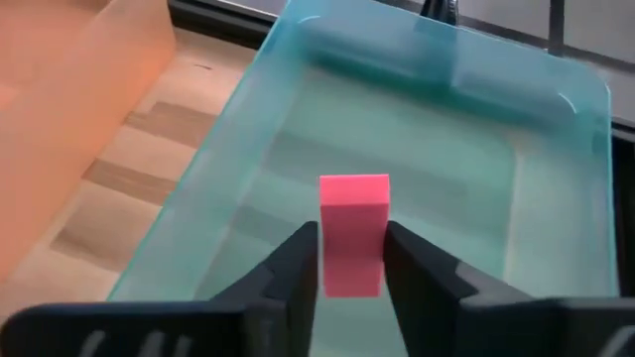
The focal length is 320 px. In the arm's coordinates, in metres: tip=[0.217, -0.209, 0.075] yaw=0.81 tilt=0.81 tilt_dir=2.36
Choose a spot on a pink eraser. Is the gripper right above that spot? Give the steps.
Pink eraser: at (353, 233)
Spot straight below the gripper: (354, 233)
Offset right in the image ~ -0.001 m
Offset up in the image ~ -0.003 m
Image right, in the arm's axes = (cos(yaw), sin(yaw)) = (cos(0.81), sin(0.81)) = (0.689, 0.724)
Image up, in the arm's axes = (-sin(yaw), cos(yaw)) = (-0.724, 0.689)
Move = offset right * image right + offset up * image up = -0.001 * (0.689, 0.724) + (-0.003) * (-0.724, 0.689) = (0.001, -0.003) m
Goal = tip + move = (0.217, -0.209) + (0.001, -0.003) = (0.218, -0.212) m
Distance to move = sqrt(0.001**2 + (-0.003)**2) = 0.003 m
Lined up (within 0.02 m)? 0.003 < 0.02, so yes
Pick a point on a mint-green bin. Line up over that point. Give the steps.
Mint-green bin: at (556, 198)
Spot straight below the gripper: (354, 233)
Offset right in the image ~ 0.140 m
Offset up in the image ~ 0.047 m
Image right, in the arm's axes = (cos(yaw), sin(yaw)) = (cos(0.81), sin(0.81)) = (0.689, 0.724)
Image up, in the arm's axes = (-sin(yaw), cos(yaw)) = (-0.724, 0.689)
Move = offset right * image right + offset up * image up = 0.140 * (0.689, 0.724) + 0.047 * (-0.724, 0.689) = (0.062, 0.134) m
Goal = tip + move = (0.217, -0.209) + (0.062, 0.134) = (0.279, -0.075) m
Distance to move = sqrt(0.062**2 + 0.134**2) = 0.148 m
Lined up before moving (within 0.02 m)? 0.148 >= 0.02, so no
